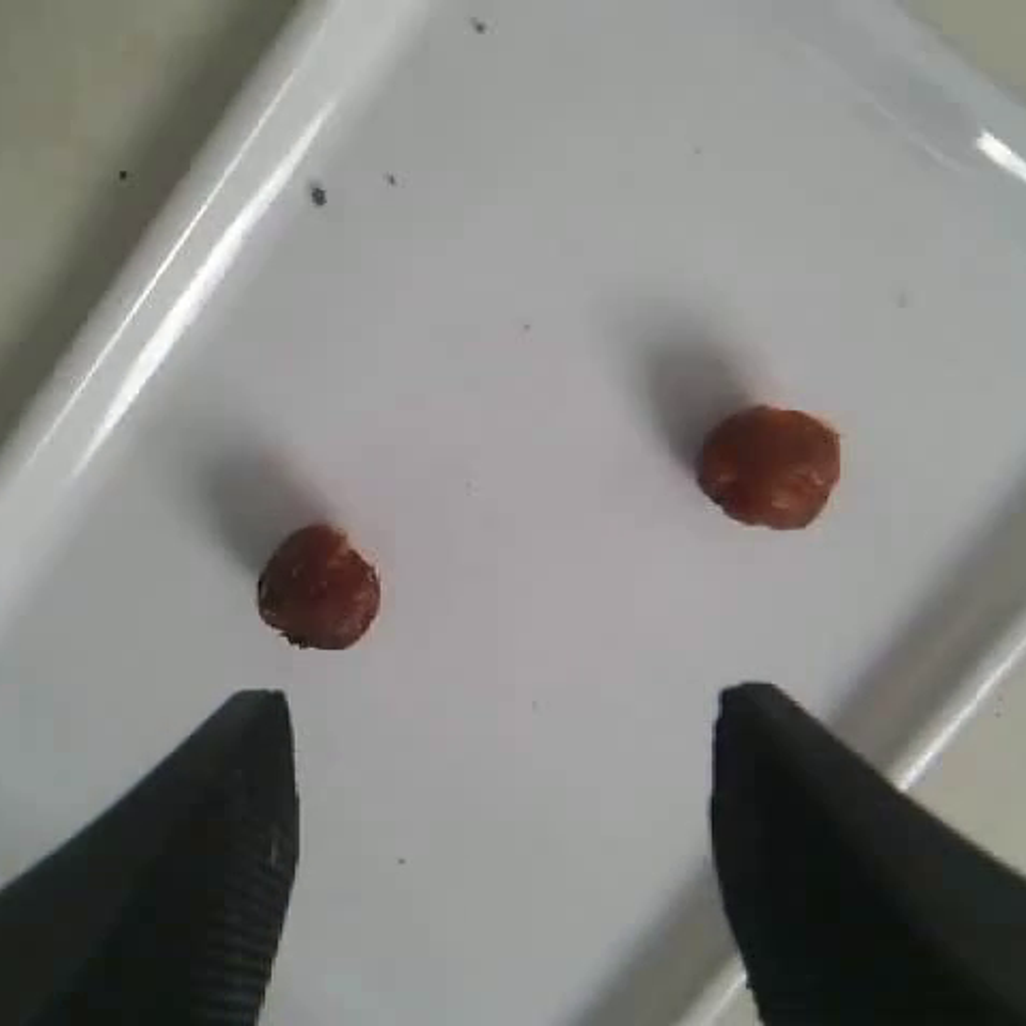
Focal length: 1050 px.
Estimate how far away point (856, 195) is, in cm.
21.7
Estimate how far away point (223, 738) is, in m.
0.102
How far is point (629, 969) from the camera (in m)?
0.246
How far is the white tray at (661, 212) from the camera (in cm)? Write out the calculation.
True size ≈ 20.1 cm
Edge pixels: (140, 250), (915, 771)
Apparent size = √((915 - 140)² + (771 - 250)²) = 934 px
Depth = focal length · true size / apparent size = 1050 · 20.1 / 934 = 22.6 cm
